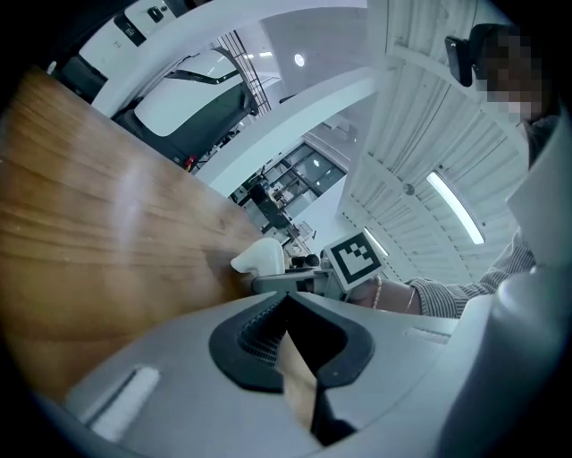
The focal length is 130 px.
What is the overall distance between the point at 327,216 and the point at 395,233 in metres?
2.78

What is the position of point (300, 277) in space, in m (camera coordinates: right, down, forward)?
(0.021, 0.070, 0.180)

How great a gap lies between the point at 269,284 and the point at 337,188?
618.1cm

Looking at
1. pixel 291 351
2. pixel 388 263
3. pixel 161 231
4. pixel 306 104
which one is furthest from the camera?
pixel 388 263

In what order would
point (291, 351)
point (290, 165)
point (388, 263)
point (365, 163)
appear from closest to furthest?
point (291, 351) < point (365, 163) < point (388, 263) < point (290, 165)

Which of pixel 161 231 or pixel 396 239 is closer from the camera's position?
pixel 161 231

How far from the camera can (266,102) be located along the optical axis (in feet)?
15.45

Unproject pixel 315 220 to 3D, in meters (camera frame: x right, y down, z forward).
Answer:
(1.233, -0.287, 5.591)

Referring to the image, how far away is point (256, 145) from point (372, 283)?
3.187ft

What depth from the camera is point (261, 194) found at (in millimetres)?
1375

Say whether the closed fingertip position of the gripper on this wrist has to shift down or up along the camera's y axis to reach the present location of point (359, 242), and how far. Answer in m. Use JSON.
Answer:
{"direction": "up", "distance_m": 0.033}

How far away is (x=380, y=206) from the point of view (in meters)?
2.99

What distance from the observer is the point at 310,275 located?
0.583 ft

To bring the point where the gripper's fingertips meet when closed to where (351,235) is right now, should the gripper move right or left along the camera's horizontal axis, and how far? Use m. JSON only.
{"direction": "right", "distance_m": 0.081}

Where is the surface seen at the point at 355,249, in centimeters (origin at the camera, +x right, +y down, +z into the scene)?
(9.1, 2.9, 16.3)

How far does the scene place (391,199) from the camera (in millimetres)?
2481

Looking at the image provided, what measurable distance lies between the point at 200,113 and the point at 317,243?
5204 mm

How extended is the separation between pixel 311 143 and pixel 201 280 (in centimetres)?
824.0

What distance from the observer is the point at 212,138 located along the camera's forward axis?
95.3 cm

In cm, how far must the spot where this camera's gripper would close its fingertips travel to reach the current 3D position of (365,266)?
10.3

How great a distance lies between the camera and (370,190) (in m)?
2.94

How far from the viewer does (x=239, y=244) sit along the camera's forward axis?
31.8 cm

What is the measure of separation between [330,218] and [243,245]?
5.45 m

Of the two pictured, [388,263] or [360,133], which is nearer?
[360,133]

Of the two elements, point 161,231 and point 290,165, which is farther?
point 290,165

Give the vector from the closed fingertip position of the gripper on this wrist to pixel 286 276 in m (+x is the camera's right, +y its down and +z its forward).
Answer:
(-0.007, 0.018, 0.078)

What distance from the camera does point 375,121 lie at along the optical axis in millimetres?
1443
